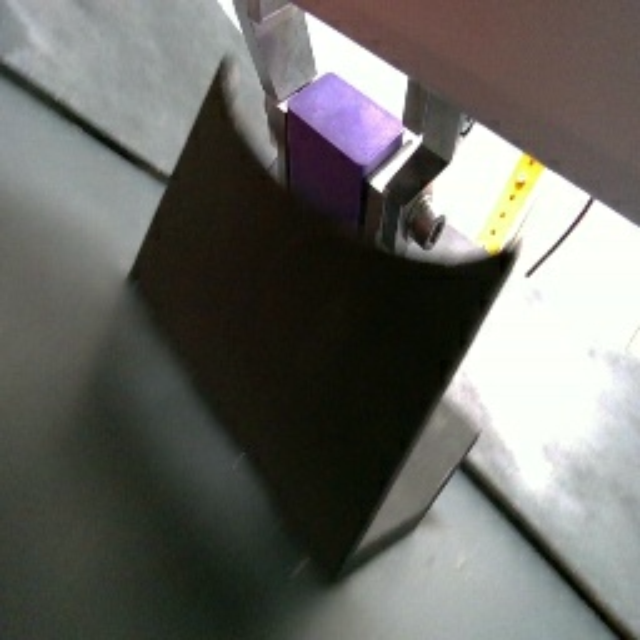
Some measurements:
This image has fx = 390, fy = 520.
<question>Depth estimate for the point at (173,141), please. No need to be exact. Tell me briefly.</question>
<answer>Depth: 15 inches.</answer>
<question>What is the direct line distance between the point at (216,36) and the point at (173,141)? No need to be exact. Tell me briefly.</question>
<answer>Roughly 5 inches in a straight line.</answer>
<question>Work out how far the point at (216,148) is from the point at (118,423). No need to be exact. Tell me briefly.</question>
<answer>Roughly 3 inches in a straight line.</answer>
<question>What depth would a depth sensor at the camera report for the point at (118,423)? No need to be exact. Tell me briefly.</question>
<answer>4 inches or so.</answer>
<question>How far does the point at (278,93) sit from the point at (248,616)? No need to be exact. Tell me briefly.</question>
<answer>Estimated: 4 inches.</answer>
<question>How much distance separates the camera from the point at (216,36)? No need to be exact. Tell me briefly.</question>
<answer>I'd estimate 18 inches.</answer>
<question>Determine whether the point at (248,616) or the point at (278,93) is closer to the camera. Tell me briefly.</question>
<answer>the point at (248,616)</answer>
<question>Of the point at (216,148) and the point at (53,506), which lies nearer to the camera? Tell me briefly.</question>
<answer>The point at (53,506) is the nearer one.</answer>
